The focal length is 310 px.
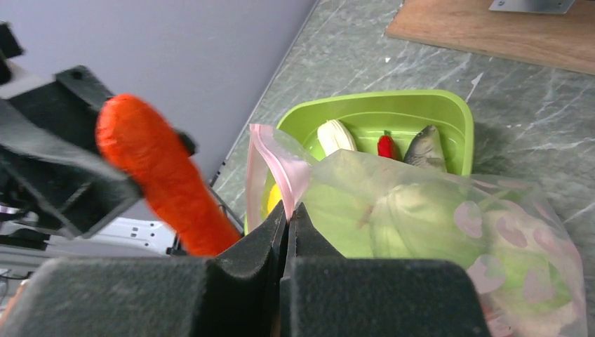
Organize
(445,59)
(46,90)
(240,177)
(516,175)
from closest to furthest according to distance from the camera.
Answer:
(46,90)
(516,175)
(445,59)
(240,177)

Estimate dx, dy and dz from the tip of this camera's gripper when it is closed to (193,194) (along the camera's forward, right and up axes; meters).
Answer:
(0.019, -0.055, 0.003)

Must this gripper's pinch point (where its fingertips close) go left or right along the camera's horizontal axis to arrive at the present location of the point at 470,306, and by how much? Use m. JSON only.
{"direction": "right", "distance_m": 0.022}

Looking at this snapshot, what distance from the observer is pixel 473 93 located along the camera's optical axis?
0.439 m

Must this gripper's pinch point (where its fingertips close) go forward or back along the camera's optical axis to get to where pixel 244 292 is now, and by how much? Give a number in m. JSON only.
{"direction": "back", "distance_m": 0.103}

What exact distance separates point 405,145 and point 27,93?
442 mm

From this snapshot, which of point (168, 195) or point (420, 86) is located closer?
point (168, 195)

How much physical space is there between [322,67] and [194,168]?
581 mm

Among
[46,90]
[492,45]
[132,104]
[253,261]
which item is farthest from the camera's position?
[492,45]

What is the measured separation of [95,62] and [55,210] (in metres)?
0.564

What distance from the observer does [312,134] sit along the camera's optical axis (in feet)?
2.002

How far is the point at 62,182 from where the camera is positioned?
0.633 feet

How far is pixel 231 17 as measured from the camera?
2.476ft

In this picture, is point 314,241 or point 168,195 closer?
point 314,241

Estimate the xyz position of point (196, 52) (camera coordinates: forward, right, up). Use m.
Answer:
(0.735, -0.257, 0.278)

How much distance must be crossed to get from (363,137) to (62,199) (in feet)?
1.439

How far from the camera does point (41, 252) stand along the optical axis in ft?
1.585

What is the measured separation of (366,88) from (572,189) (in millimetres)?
353

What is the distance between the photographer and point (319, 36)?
2.454 ft

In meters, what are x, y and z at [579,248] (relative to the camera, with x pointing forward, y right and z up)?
(0.307, 0.282, -0.083)

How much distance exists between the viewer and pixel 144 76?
686 mm

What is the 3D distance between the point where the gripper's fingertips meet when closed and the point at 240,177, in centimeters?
62.0

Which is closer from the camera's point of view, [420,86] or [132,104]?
[132,104]

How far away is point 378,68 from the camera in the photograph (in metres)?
0.579

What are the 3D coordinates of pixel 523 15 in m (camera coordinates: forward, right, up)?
(0.419, 0.308, 0.211)

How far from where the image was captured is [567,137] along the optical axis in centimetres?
34.7

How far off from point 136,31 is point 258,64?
30.7 centimetres
